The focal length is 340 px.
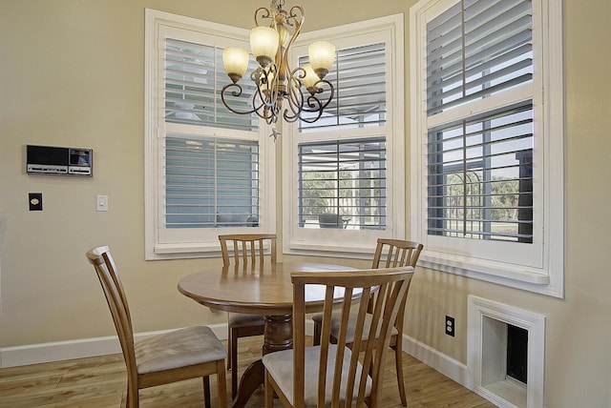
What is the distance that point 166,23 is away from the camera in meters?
2.82

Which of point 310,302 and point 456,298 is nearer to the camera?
point 310,302

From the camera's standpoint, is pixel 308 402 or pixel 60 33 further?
pixel 60 33

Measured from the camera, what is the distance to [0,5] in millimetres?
2377

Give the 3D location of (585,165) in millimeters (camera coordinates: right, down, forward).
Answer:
(1278, -176, 1557)

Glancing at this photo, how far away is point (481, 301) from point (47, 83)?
3.32 m

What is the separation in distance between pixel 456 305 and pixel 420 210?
71 centimetres

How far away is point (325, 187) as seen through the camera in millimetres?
3049

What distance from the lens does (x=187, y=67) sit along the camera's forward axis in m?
2.93

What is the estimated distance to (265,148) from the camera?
317cm

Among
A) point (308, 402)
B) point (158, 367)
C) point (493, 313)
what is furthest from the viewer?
point (493, 313)

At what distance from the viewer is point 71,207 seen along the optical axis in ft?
8.37

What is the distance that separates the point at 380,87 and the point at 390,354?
7.12ft

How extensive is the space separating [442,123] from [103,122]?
253 centimetres

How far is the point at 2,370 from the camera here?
2.36m

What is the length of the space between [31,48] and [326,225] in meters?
2.60

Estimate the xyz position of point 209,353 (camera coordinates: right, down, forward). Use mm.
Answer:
(-455, 708, 1617)

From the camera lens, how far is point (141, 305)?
2746 mm

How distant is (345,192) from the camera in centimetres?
296

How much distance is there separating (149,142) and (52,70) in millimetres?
810

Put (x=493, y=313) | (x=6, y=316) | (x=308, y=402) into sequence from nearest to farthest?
(x=308, y=402) → (x=493, y=313) → (x=6, y=316)

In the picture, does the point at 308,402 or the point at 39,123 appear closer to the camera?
the point at 308,402

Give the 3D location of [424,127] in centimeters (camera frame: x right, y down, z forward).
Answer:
(89, -57, 254)
